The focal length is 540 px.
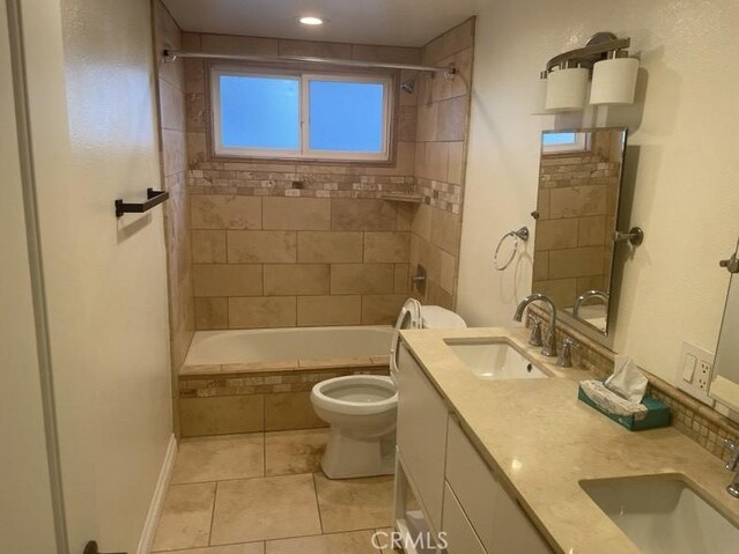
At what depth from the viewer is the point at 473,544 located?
1.45 meters

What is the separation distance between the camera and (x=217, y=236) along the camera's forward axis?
383cm

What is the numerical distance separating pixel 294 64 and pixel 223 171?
0.87m

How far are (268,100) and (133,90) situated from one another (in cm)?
172

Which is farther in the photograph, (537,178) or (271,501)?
(271,501)

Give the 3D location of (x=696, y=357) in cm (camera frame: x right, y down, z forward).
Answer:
(84, 21, 140)

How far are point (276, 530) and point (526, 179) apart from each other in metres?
1.92

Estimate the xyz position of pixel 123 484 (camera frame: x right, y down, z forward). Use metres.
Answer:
(-0.88, 0.74, 1.95)

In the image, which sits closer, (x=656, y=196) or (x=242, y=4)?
(x=656, y=196)

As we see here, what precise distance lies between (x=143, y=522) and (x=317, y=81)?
2.90 m

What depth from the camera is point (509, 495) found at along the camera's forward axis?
4.02ft

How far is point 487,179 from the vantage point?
273 centimetres

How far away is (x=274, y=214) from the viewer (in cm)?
387

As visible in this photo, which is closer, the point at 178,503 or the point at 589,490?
the point at 589,490

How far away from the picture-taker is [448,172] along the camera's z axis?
3.28 metres

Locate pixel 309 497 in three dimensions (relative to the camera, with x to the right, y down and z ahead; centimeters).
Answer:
(-30, 111, 274)

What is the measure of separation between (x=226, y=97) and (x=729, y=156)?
3.20m

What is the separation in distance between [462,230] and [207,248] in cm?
182

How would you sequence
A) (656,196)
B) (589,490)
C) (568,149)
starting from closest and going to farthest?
(589,490), (656,196), (568,149)

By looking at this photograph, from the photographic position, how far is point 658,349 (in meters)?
1.56

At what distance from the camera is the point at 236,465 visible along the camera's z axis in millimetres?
3007

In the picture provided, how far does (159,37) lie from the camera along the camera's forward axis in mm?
2749

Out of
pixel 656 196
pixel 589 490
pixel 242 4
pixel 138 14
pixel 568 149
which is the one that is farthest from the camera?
pixel 242 4
